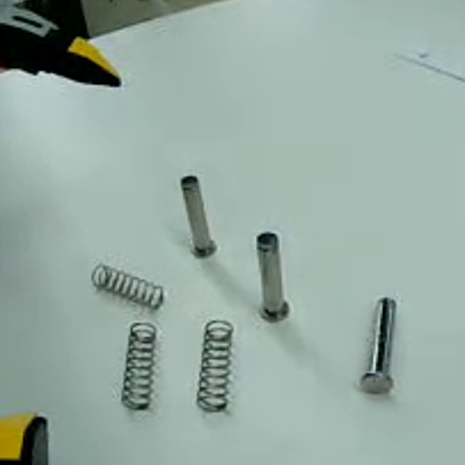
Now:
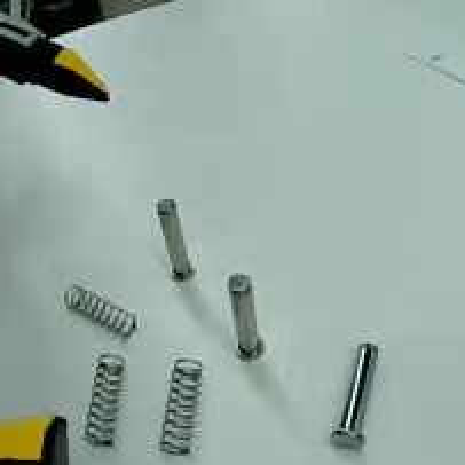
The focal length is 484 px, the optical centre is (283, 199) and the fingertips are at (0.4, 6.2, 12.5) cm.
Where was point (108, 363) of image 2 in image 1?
[140, 331]
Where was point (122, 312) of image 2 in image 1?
[149, 286]
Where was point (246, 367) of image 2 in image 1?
[273, 327]
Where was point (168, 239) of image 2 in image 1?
[191, 213]
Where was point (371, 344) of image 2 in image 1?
[388, 299]
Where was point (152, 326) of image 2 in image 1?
[179, 296]
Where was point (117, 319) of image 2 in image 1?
[145, 292]
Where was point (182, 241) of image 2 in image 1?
[203, 216]
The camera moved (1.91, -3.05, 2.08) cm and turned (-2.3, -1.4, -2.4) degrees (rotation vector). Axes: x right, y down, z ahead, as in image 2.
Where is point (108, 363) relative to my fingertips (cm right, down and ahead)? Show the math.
In image 1: (140, 331)
Lens distortion: too large to triangulate
Estimated depth: about 25.4 cm
Right of the camera: about -10.1 cm
Down from the camera: about 9.4 cm
From the fingertips = (right, down, depth) - fingertips = (-10.1, 9.4, 25.4) - (0.4, 6.2, 12.5) = (-10.5, 3.2, 12.9) cm
Between the fingers? no
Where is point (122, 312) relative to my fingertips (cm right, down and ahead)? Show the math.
In image 1: (149, 286)
Lens distortion: too large to triangulate
Estimated depth: about 28.4 cm
Right of the camera: about -10.0 cm
Down from the camera: about 7.1 cm
From the fingertips = (right, down, depth) - fingertips = (-10.0, 7.1, 28.4) - (0.4, 6.2, 12.5) = (-10.4, 0.9, 15.9) cm
Between the fingers? no
